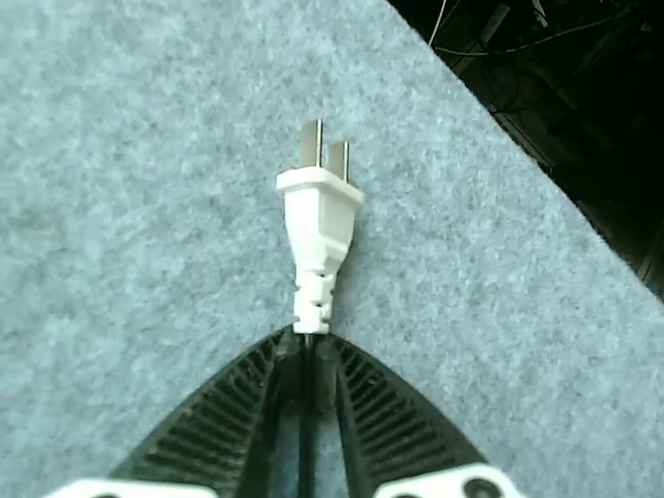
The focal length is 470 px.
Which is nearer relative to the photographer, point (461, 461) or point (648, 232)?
point (461, 461)

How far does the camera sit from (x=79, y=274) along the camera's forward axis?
0.335 feet

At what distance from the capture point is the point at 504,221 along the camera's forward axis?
149 mm

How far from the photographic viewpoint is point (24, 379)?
0.092 meters

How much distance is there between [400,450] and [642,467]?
11.3 cm

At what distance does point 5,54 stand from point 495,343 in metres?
0.145

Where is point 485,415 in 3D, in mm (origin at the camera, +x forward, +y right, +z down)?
(134, 40, 47)

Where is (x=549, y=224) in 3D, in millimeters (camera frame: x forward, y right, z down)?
(155, 68, -8)

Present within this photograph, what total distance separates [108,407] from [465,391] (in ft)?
0.298

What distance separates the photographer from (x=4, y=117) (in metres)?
0.102

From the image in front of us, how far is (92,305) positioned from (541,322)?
0.125 metres

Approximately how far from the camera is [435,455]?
0.087 m

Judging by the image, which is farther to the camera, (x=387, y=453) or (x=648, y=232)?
(x=648, y=232)

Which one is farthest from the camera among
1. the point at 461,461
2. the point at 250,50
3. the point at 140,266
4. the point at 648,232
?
the point at 648,232

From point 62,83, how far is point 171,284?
2.07 inches

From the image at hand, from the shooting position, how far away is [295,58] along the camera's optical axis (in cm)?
13.2

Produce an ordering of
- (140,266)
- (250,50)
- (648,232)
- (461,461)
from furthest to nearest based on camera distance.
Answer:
(648,232)
(250,50)
(140,266)
(461,461)

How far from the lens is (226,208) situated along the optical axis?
0.117 m

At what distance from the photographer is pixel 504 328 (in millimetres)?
142

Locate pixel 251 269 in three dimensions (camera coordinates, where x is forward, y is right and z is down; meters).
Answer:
(0.117, -0.023, 0.005)

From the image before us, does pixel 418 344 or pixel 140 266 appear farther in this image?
pixel 418 344

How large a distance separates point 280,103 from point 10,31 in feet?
0.208

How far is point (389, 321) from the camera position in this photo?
0.421 ft
